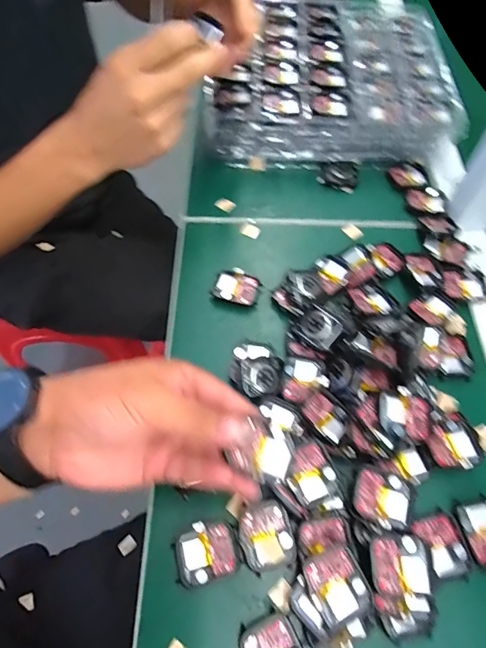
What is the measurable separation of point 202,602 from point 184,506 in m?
0.065

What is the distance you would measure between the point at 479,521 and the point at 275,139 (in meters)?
0.426

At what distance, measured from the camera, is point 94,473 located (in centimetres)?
26.2

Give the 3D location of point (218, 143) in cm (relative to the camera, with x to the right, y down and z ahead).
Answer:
(-2.8, -20.8, 48.0)

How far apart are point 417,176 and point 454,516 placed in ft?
1.234

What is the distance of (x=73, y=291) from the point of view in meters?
0.560

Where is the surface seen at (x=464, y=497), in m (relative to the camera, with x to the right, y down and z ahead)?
(0.174, 0.137, 0.321)

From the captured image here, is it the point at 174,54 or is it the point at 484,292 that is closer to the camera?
the point at 174,54

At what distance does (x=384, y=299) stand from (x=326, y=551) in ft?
0.756

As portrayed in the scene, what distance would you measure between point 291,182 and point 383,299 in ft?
0.667

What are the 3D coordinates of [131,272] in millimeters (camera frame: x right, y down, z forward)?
(-154, -71, 572)

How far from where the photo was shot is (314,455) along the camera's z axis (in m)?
0.313

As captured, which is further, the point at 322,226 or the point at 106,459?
the point at 322,226

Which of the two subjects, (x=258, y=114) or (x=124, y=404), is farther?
(x=258, y=114)

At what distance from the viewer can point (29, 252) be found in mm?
581

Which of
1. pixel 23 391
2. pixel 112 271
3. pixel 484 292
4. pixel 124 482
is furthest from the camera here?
pixel 112 271

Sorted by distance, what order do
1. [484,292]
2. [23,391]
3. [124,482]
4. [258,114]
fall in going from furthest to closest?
[258,114]
[484,292]
[124,482]
[23,391]

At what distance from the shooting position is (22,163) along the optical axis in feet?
1.286

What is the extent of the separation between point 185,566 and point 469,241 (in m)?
0.421

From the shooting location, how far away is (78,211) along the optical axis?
0.616 metres

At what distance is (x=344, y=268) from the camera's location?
419mm

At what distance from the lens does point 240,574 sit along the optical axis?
296 millimetres

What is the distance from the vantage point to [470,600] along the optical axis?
28.5 centimetres
